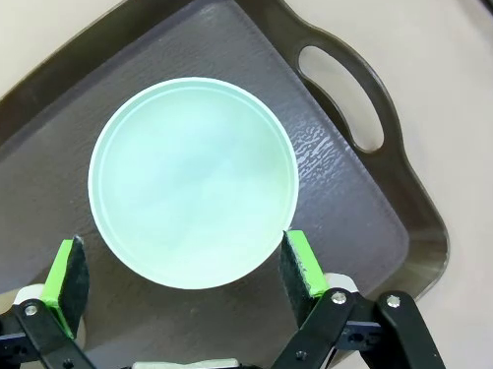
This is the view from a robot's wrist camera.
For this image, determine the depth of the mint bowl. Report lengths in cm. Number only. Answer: 19.3
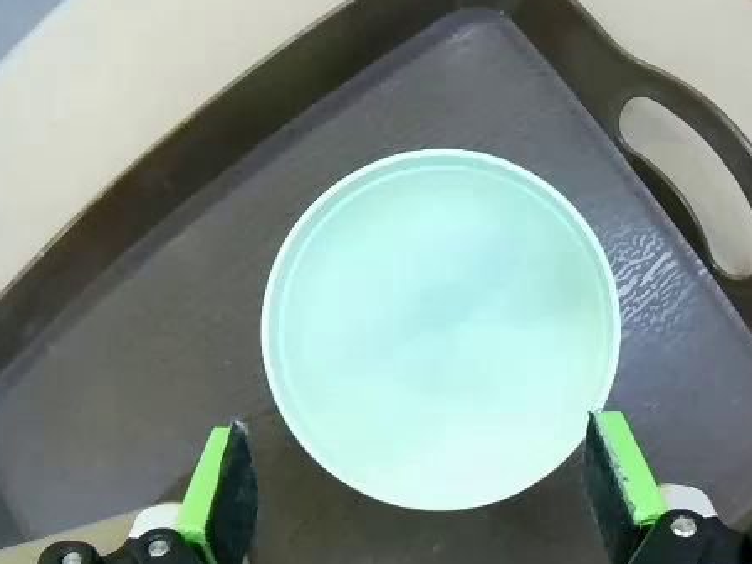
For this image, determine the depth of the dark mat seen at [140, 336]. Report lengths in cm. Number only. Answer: 25.0
